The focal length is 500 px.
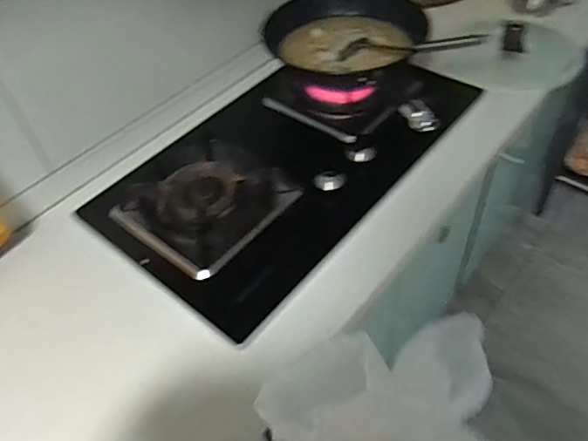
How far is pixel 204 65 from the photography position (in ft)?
3.51

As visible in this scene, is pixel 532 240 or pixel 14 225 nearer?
pixel 14 225

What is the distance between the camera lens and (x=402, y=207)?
0.86 meters

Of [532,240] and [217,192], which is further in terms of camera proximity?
[532,240]

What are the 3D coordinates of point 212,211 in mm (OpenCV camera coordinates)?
(-136, -15, 832)

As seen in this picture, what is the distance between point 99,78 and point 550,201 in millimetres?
1507

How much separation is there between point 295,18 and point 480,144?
0.45 m

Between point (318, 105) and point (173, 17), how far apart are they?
0.32 metres

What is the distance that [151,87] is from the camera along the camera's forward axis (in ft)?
3.18

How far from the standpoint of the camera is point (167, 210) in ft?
2.78

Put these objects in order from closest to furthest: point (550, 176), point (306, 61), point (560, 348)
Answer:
point (306, 61) < point (560, 348) < point (550, 176)

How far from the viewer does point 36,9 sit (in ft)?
2.40

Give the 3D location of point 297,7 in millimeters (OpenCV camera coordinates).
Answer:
(6, -440, 1028)

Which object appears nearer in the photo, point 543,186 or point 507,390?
point 507,390

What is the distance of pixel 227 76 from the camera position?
3.690 ft

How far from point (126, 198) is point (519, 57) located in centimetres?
93.9

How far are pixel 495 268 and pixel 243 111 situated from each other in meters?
1.19

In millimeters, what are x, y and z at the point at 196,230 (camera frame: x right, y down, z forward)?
(-160, 16, 817)

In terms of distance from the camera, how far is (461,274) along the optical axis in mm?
1456

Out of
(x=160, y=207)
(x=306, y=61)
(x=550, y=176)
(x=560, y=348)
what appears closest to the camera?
(x=160, y=207)

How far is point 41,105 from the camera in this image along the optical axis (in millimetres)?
826

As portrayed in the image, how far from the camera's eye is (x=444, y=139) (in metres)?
0.95

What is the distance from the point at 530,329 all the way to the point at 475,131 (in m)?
0.85
